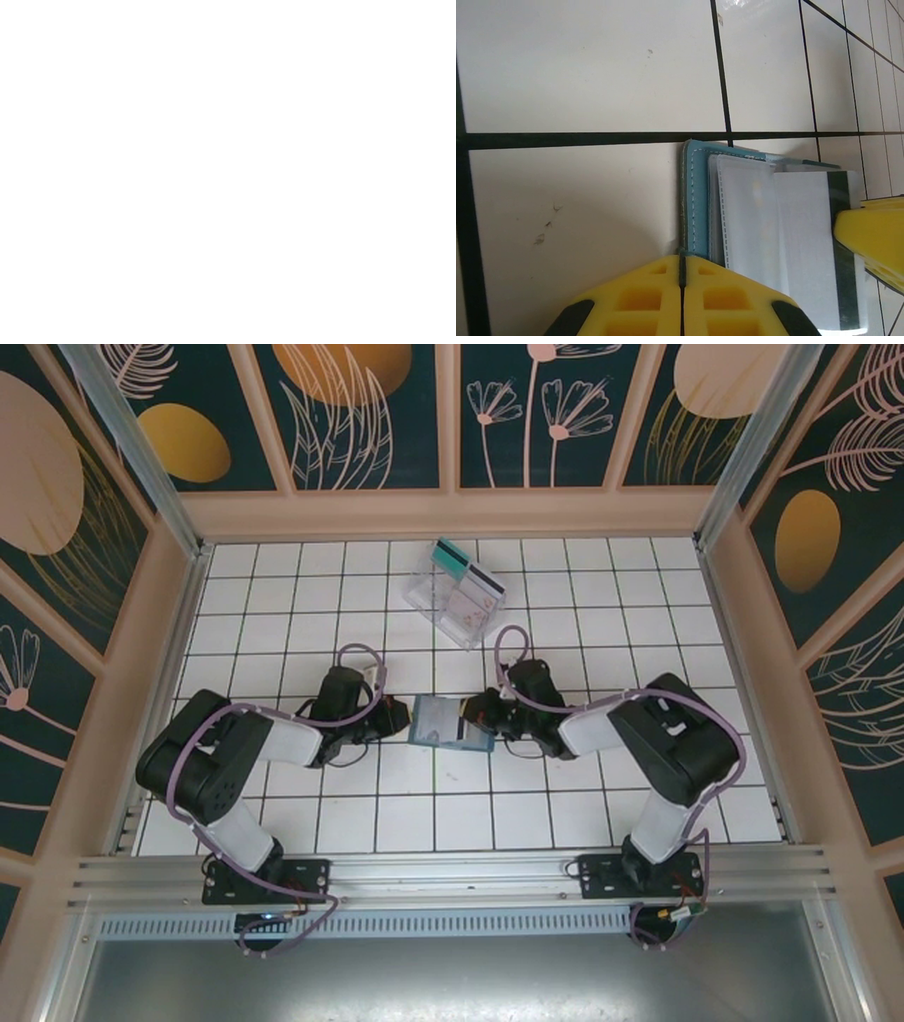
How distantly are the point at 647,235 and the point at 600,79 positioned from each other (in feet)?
0.175

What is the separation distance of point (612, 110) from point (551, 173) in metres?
0.028

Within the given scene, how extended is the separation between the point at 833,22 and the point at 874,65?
0.129m

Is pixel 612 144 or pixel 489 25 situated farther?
pixel 612 144

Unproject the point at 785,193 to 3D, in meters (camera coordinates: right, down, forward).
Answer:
(0.053, 0.012, 0.137)

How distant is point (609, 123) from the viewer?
0.290 feet

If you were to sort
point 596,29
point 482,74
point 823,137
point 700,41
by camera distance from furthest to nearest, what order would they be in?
point 823,137
point 700,41
point 596,29
point 482,74

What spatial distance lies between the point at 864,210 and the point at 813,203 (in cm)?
2.5

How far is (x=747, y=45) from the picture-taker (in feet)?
0.476

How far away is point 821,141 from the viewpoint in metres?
0.201

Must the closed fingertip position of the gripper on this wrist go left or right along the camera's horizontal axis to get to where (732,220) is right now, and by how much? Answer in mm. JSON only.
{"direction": "right", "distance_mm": 19}

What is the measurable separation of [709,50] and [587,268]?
0.102m

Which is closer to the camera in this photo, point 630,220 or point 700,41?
point 630,220

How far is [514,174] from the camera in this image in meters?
0.069

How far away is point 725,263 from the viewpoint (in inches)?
3.98

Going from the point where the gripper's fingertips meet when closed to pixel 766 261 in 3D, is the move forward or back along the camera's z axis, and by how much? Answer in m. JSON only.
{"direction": "forward", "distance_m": 0.025}

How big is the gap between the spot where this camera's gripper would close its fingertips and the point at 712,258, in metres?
0.015

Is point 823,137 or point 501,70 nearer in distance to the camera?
point 501,70

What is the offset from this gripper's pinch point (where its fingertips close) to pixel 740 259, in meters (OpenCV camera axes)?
(0.022, 0.000, 0.013)

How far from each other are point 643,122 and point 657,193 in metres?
0.025

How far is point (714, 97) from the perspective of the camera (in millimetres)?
124

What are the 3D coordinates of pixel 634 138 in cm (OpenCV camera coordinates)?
(-1.5, -1.1, 9.4)

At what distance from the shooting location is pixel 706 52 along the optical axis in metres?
0.123

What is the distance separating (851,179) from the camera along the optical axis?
0.153 metres

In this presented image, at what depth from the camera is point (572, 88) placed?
81 millimetres

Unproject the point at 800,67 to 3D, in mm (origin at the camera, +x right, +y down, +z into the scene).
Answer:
(82, -69, 186)

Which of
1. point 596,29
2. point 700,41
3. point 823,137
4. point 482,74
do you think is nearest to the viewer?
point 482,74
